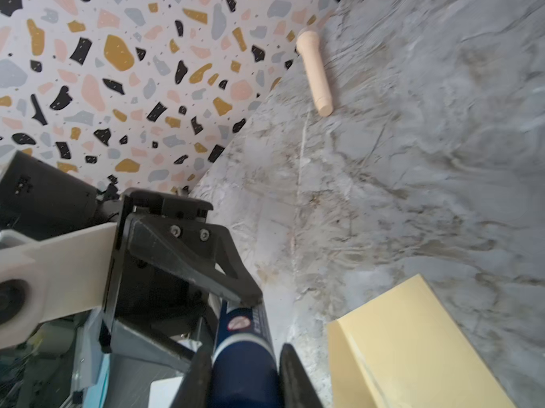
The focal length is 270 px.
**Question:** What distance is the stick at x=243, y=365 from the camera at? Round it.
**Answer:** 3 inches.

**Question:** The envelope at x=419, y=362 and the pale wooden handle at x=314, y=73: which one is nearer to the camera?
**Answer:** The envelope.

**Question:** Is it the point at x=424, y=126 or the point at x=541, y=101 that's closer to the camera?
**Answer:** The point at x=541, y=101.

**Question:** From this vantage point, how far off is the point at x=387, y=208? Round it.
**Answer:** 15 inches.

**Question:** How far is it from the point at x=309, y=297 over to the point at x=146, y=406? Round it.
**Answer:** 15 inches.

